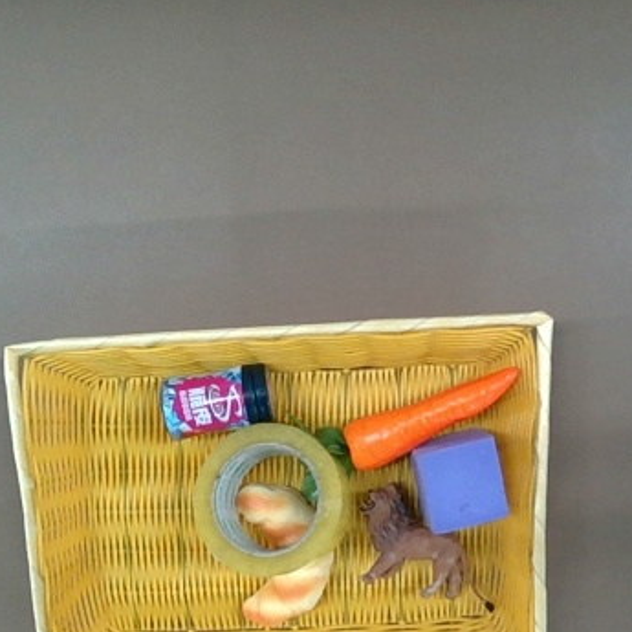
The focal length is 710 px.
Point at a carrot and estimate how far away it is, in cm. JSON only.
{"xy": [385, 436], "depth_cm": 54.0}
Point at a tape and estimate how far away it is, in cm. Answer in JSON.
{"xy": [259, 442], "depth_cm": 52.2}
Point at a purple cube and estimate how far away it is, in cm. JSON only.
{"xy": [455, 468], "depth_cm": 52.4}
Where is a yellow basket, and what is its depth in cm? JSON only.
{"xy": [125, 579], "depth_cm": 58.7}
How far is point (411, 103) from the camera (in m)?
0.544
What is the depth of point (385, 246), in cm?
55.8
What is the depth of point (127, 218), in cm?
54.9
